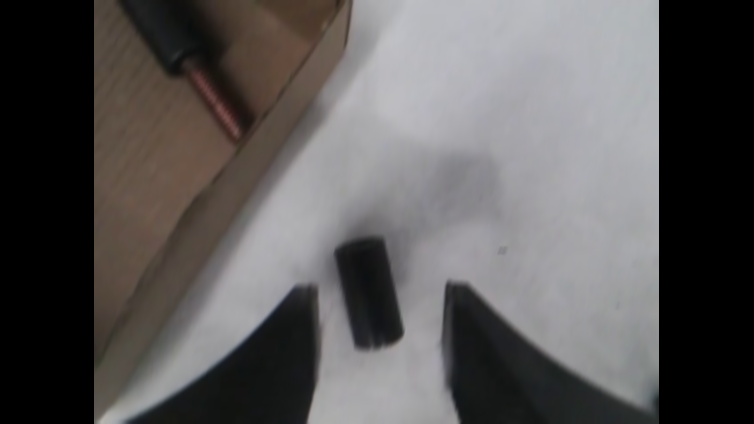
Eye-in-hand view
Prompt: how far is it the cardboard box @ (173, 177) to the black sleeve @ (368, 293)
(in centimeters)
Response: The distance of the cardboard box @ (173, 177) from the black sleeve @ (368, 293) is about 7.6 cm.

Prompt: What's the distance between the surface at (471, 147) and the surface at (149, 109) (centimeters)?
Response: Going straight from the surface at (471, 147) to the surface at (149, 109) covers 11.3 cm.

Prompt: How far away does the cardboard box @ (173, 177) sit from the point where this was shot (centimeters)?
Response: From the viewpoint of this photo, the cardboard box @ (173, 177) is 14.8 cm away.

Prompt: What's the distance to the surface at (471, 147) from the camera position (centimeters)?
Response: From the lens, the surface at (471, 147) is about 16.2 cm away.

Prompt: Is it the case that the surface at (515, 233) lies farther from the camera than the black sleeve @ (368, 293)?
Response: Yes

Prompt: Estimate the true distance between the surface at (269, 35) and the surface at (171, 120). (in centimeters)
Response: Measured in 3D, the distance from the surface at (269, 35) to the surface at (171, 120) is 4.4 cm.

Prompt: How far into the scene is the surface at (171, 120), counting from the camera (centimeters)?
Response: The range from the camera to the surface at (171, 120) is 14.8 cm.

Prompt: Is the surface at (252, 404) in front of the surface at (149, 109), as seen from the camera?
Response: Yes

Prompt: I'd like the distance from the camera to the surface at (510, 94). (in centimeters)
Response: The range from the camera to the surface at (510, 94) is 16.3 cm.

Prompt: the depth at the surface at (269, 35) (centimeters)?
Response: The depth of the surface at (269, 35) is 15.1 cm.

